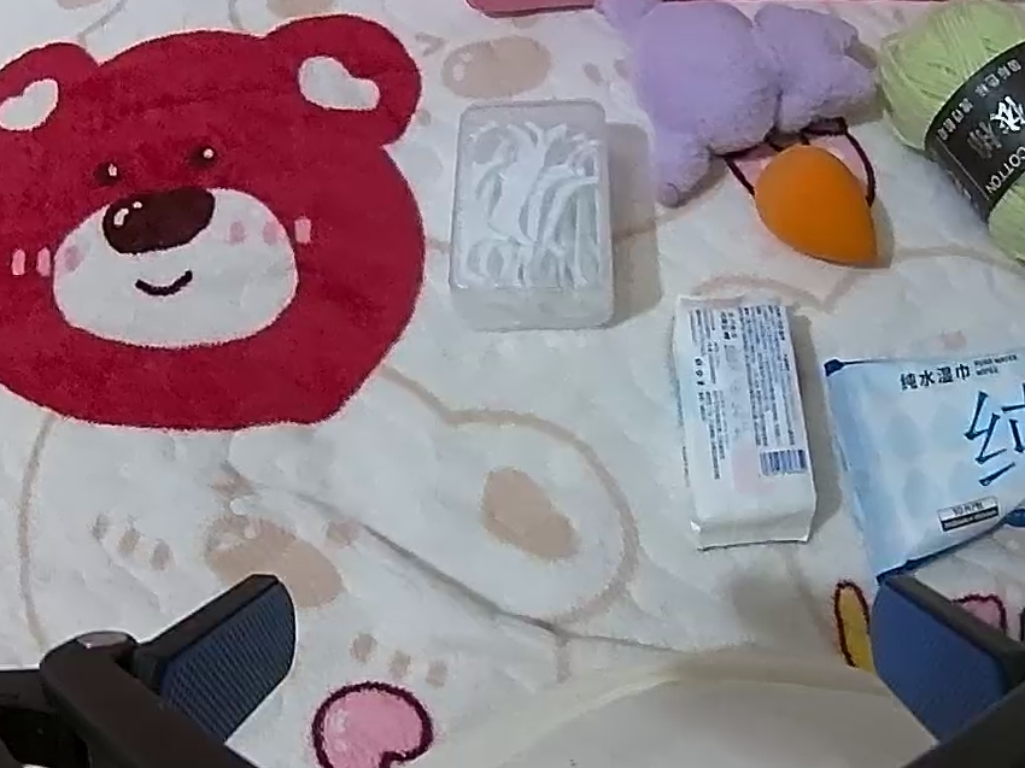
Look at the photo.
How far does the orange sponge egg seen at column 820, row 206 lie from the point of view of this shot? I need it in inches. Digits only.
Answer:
13.1
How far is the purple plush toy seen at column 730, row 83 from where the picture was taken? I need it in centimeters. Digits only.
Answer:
35.0
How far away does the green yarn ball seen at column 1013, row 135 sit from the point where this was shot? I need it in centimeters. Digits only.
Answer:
31.3
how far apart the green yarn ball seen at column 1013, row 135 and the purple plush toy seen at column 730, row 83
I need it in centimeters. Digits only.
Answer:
11.7
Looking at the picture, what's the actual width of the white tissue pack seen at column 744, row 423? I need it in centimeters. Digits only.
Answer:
4.5
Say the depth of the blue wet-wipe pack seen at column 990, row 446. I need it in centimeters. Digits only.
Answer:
30.3
